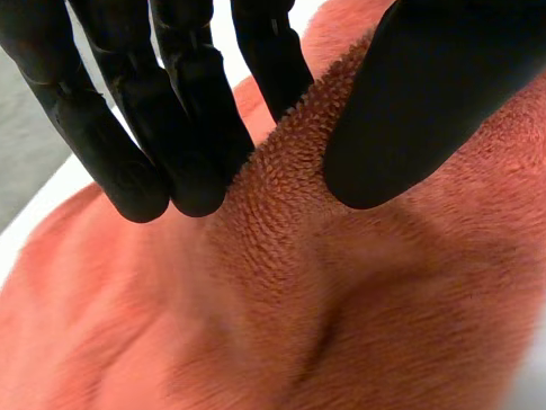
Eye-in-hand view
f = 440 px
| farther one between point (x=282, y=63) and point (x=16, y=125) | point (x=16, y=125) |
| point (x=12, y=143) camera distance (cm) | 51.8 |
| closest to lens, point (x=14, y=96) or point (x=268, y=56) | point (x=268, y=56) |
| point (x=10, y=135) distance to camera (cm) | 51.6 |
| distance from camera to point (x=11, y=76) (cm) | 51.9 |
